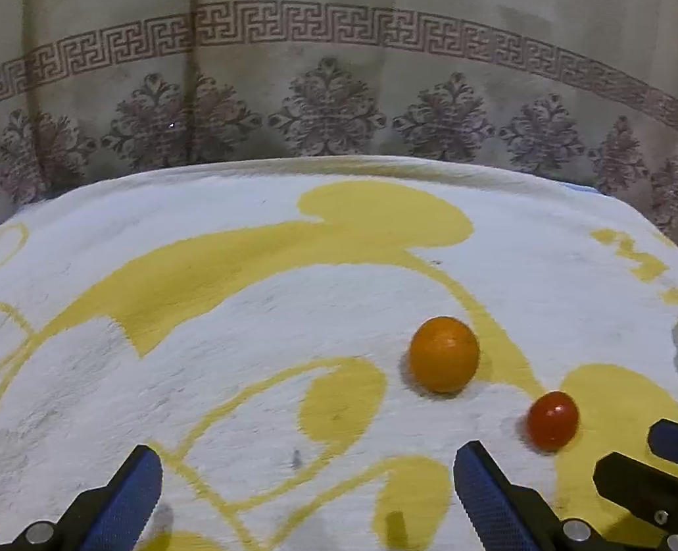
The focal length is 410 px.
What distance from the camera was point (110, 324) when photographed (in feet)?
0.692

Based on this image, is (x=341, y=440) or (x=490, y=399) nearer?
(x=341, y=440)

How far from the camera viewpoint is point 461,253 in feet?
1.020

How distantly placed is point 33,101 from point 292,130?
0.329 meters

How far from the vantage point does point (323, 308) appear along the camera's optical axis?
0.812ft

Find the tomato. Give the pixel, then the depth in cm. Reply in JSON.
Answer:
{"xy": [551, 419], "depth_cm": 16.8}

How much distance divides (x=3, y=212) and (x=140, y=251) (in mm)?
278

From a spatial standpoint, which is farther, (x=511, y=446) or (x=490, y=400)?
(x=490, y=400)

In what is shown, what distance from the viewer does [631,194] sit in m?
0.549

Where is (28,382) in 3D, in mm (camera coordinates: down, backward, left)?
(54, -173, 175)

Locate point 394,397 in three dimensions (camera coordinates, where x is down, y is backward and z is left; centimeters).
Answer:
(6.2, -20.0, -2.9)

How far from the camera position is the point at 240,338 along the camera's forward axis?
22.2 cm

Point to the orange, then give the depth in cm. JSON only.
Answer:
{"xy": [444, 354], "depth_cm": 19.2}

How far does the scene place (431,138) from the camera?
49.7 cm

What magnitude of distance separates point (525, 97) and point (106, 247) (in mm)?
527

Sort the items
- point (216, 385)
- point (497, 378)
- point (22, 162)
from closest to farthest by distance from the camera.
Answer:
1. point (216, 385)
2. point (497, 378)
3. point (22, 162)

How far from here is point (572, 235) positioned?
0.347m

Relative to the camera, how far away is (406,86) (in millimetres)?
450

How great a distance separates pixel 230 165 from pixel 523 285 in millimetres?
301
